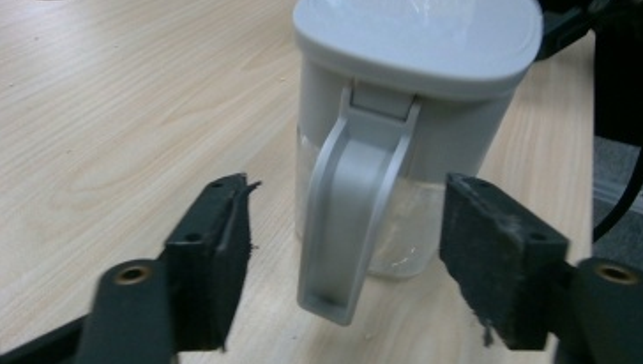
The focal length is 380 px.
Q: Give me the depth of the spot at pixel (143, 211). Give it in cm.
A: Its depth is about 20.1 centimeters.
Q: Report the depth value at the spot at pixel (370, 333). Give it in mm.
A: Around 165 millimeters.
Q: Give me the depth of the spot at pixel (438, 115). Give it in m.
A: The depth is 0.112 meters.
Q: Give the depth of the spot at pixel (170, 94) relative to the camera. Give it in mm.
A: Roughly 276 millimeters.
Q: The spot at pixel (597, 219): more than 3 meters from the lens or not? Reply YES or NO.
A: NO
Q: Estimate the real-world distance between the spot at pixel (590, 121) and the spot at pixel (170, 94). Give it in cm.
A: My estimate is 31.6 centimeters.
